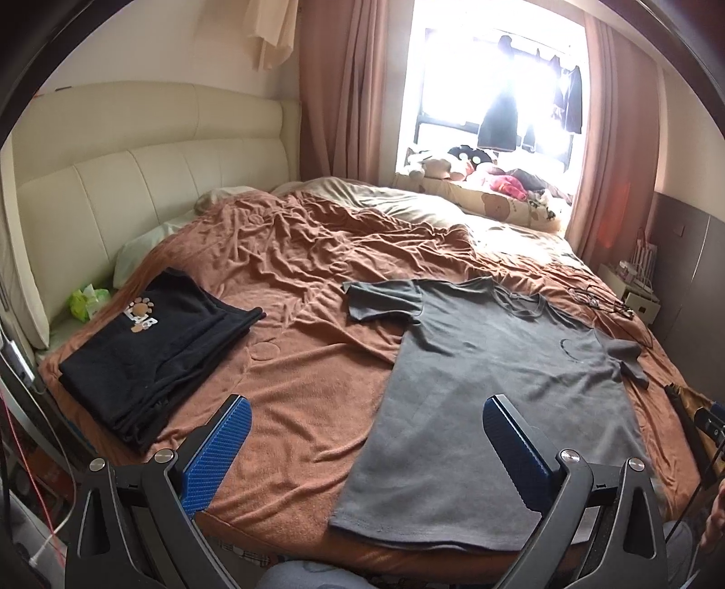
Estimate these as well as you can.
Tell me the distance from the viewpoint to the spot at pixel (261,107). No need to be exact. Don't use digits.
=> one hundred twelve centimetres
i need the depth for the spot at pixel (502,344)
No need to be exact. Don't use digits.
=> fifty-three centimetres
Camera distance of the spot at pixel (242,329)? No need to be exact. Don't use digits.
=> forty-four centimetres
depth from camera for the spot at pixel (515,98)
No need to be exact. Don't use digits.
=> one hundred thirty-eight centimetres
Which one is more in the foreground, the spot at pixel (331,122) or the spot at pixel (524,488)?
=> the spot at pixel (524,488)
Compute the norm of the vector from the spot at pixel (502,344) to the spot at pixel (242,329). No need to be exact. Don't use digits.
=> fifty-one centimetres
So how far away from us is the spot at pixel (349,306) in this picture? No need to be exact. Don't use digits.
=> fifty-nine centimetres
